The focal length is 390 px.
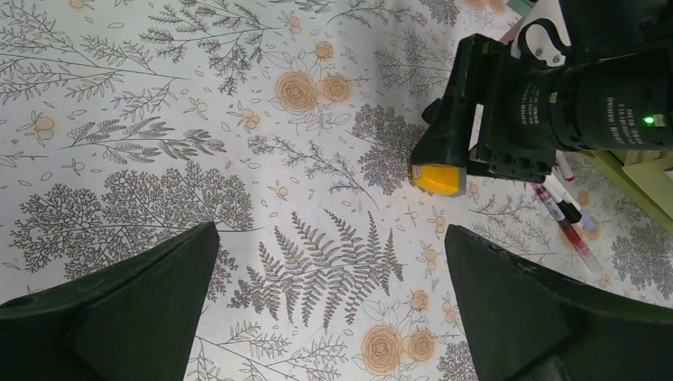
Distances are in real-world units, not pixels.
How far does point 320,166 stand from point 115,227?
0.167 m

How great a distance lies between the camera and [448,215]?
0.394 m

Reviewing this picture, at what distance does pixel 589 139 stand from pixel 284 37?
0.261 m

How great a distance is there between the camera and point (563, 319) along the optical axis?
73 mm

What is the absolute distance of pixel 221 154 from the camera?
0.311 metres

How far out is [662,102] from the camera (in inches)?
7.58

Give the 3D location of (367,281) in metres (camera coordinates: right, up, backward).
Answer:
(0.027, -0.080, -0.343)

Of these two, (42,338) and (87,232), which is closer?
(42,338)

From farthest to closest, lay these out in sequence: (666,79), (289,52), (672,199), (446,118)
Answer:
(672,199), (289,52), (446,118), (666,79)

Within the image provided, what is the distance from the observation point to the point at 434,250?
37.9 centimetres

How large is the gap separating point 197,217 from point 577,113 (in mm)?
268

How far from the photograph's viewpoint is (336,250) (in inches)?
13.22

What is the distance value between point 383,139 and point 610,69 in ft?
0.646

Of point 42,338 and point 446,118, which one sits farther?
point 446,118

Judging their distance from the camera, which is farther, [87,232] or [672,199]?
[672,199]

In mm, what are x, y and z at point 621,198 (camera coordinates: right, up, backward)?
(388, -10, -524)

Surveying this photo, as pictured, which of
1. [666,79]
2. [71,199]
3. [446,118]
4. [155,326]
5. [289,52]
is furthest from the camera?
[289,52]

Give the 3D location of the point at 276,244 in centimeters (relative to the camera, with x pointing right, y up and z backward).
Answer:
(-4.9, -4.3, -31.5)

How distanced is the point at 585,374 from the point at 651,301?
0.585m

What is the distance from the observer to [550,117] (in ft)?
0.823

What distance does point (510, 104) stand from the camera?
279 millimetres

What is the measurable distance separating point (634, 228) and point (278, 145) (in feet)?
1.645

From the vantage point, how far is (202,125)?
0.309 meters
